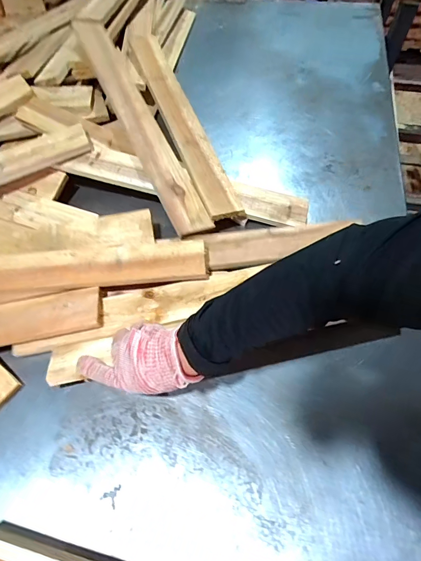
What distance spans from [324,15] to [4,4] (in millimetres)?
932

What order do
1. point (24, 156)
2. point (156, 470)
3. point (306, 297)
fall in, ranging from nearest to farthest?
point (306, 297)
point (156, 470)
point (24, 156)

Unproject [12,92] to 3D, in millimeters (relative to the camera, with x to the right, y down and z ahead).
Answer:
(-392, -370, 706)

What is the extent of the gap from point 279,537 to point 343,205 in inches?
20.50

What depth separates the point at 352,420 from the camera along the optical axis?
0.468 metres

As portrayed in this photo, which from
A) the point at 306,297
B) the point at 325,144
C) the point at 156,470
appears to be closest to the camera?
the point at 306,297

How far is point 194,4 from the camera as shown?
1080mm

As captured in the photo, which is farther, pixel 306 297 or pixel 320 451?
pixel 320 451

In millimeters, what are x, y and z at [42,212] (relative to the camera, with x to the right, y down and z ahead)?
(-287, -116, 611)

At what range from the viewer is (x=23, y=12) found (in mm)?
1042

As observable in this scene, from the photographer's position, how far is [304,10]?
3.395 feet

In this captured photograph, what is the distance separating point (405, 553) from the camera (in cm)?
39.6

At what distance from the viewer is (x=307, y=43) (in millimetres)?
922

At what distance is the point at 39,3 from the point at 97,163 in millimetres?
744

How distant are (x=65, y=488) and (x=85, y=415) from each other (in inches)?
3.35

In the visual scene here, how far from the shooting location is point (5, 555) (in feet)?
1.163

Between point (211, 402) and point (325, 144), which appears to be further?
point (325, 144)

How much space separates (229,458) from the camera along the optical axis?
1.470ft

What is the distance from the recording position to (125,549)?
15.83 inches

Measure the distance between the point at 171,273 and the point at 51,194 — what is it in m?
0.282

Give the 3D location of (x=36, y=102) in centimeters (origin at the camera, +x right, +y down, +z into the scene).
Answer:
(-33.9, -34.6, 69.4)

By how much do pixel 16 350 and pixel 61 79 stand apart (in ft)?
1.880

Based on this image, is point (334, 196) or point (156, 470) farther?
point (334, 196)
